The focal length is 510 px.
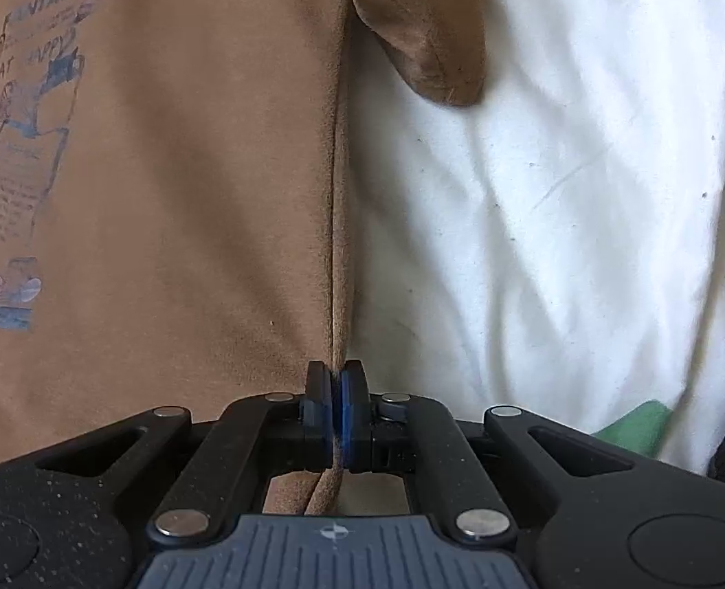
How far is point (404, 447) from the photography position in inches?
3.88

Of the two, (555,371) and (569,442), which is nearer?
(569,442)

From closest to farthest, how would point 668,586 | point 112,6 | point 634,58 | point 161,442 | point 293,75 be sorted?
point 668,586 < point 161,442 < point 634,58 < point 293,75 < point 112,6

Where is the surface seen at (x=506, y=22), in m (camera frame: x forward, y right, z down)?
(0.180, 0.059, -0.108)

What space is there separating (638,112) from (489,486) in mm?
155

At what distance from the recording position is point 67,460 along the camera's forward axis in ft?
0.231

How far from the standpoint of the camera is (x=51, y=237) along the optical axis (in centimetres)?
23.3

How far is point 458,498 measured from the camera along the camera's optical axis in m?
0.065

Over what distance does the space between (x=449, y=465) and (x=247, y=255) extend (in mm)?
120

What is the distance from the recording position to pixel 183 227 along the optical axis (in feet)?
0.603

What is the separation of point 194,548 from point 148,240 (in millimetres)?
159

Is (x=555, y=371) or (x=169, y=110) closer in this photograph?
(x=555, y=371)

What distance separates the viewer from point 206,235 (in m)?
0.181

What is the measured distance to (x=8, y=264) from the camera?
244 mm

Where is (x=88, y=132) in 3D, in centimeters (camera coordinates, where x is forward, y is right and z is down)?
(22.9, -14.2, -8.2)

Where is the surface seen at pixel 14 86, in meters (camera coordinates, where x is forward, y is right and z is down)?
(0.264, -0.232, -0.134)

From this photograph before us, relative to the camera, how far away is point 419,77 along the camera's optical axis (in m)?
0.184

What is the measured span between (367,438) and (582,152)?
0.130m

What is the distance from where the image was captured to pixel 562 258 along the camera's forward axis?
0.548ft

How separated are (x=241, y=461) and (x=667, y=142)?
0.172 m

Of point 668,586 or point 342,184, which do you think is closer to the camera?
point 668,586

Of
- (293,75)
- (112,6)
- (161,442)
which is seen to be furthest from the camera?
(112,6)

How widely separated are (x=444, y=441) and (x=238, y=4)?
0.216 metres
